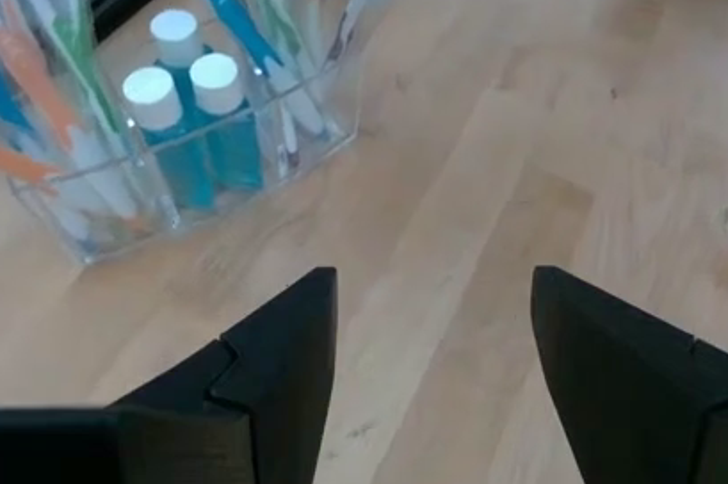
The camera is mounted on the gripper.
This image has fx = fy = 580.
Determine the vertical component, in the gripper camera image, of the white cap located at (214, 72)'s offset from the gripper's pointing line. [mm] Roughly is fine. 13 mm up.
lateral delta fingertips to the white cap located at (214, 72)
[mm] Roughly is fine. 88 mm left.
Find the distance between the white cap located at (214, 72) and the camera. [mm] Roughly is fine. 270 mm.
